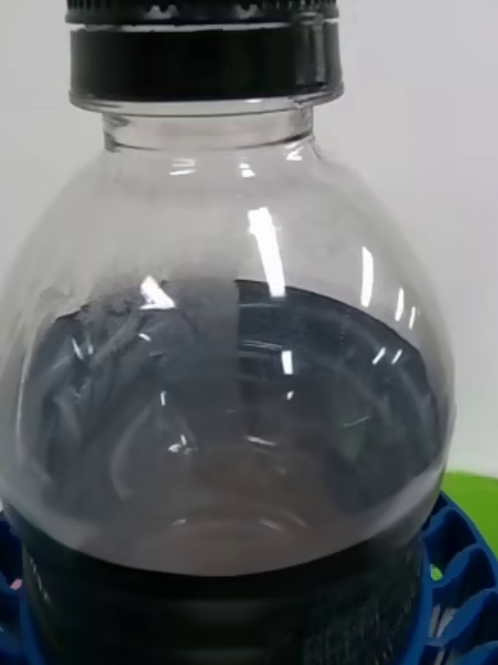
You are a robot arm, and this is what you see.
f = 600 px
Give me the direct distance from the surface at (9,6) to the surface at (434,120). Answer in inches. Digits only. 10.9
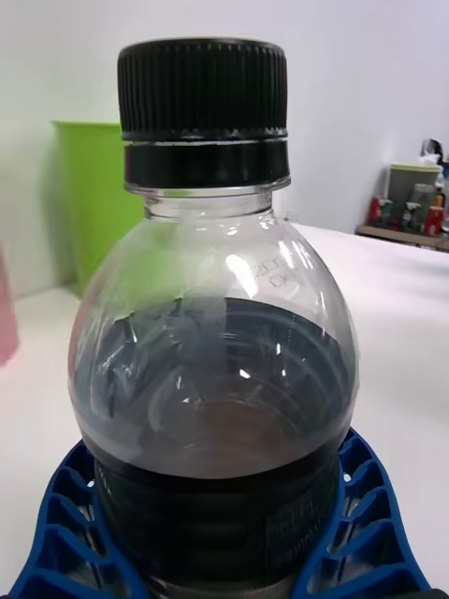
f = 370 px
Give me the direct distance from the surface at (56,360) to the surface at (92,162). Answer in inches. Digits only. 8.6
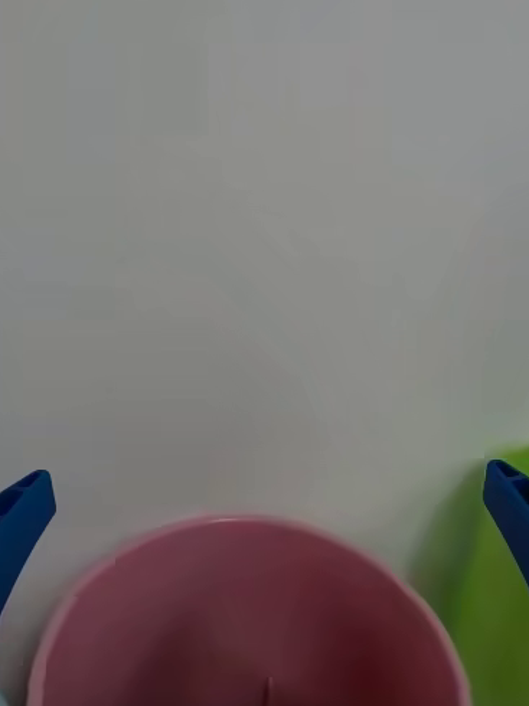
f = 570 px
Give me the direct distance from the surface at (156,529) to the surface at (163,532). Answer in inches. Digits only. 0.3
